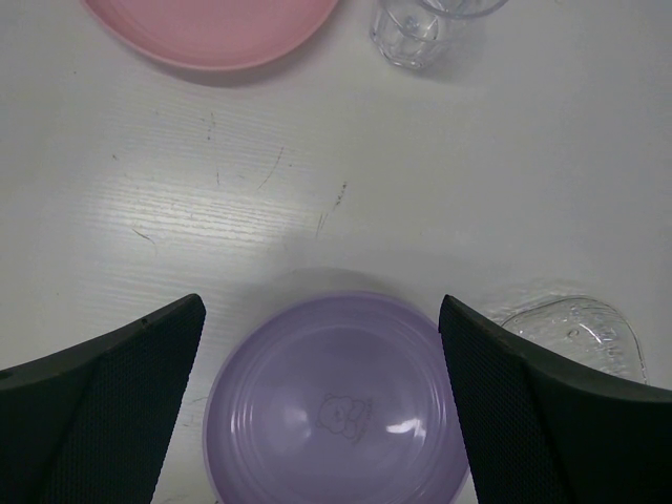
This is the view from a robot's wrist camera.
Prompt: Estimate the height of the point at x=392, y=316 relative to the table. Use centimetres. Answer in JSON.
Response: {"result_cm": 1.6}

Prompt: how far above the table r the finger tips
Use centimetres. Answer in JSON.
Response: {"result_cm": 16.0}

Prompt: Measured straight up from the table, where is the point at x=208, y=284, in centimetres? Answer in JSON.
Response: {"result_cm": 0.0}

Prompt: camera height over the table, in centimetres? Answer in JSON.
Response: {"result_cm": 30.9}

